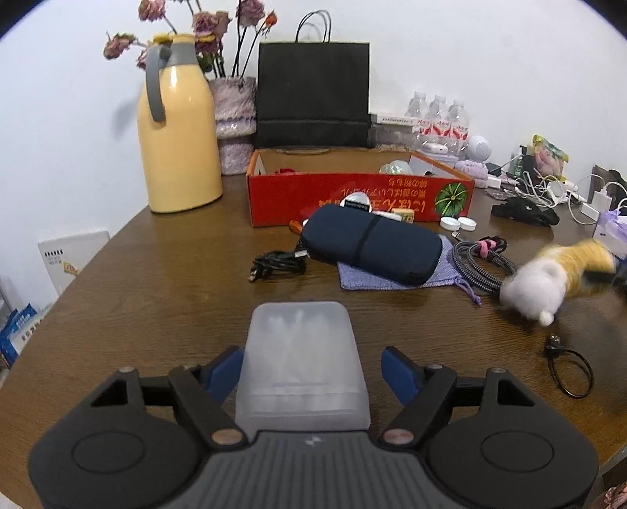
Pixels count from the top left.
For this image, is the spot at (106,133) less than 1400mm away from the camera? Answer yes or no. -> yes
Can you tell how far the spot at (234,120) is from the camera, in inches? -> Roughly 21.8in from the viewpoint.
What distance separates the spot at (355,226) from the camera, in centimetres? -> About 28.2cm from the camera.
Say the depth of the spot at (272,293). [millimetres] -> It's 255mm away.
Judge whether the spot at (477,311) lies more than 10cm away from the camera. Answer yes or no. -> yes
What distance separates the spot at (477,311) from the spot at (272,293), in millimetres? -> I'd say 186mm.
